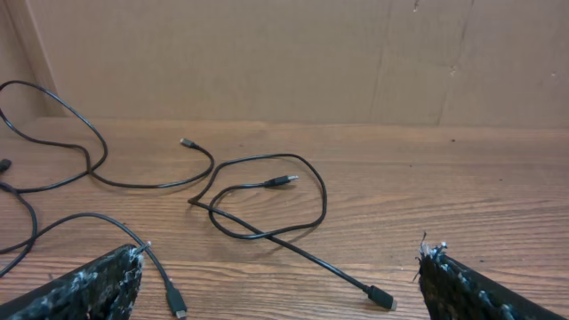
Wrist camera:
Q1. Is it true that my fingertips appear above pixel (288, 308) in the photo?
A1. Yes.

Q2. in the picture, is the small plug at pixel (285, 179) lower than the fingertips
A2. No.

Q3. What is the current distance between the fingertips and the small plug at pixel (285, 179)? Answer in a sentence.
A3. The straight-line distance between the gripper tips and the small plug at pixel (285, 179) is 32.4 centimeters.

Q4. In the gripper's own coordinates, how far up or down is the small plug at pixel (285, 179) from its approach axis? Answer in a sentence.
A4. The up/down offset of the small plug at pixel (285, 179) from the tool axis, in the end effector's frame, is 13.6 centimeters down.

